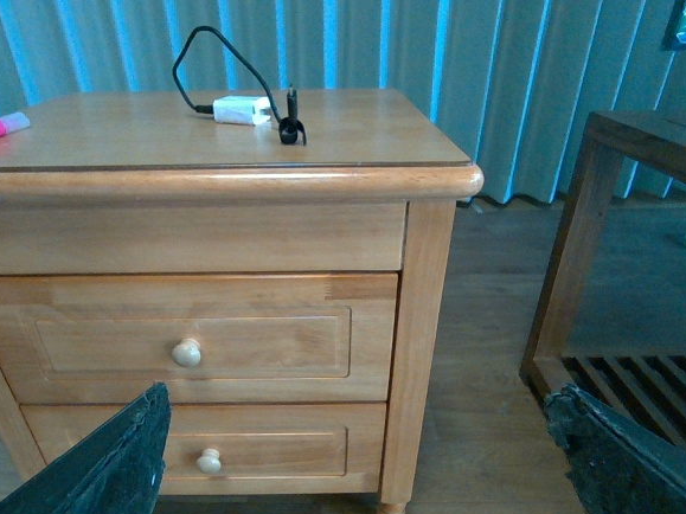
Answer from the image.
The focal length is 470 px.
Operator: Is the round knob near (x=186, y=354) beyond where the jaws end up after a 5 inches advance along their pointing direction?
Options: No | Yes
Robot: Yes
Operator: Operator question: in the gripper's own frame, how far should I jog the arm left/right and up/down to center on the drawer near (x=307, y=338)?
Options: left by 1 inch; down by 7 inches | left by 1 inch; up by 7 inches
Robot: left by 1 inch; down by 7 inches
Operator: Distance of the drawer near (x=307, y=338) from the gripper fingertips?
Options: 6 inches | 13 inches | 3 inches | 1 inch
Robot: 13 inches
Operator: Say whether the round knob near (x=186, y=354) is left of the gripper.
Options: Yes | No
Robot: Yes
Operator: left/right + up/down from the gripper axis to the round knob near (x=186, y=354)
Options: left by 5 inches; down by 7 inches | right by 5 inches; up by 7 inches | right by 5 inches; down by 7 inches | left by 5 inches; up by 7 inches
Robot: left by 5 inches; down by 7 inches
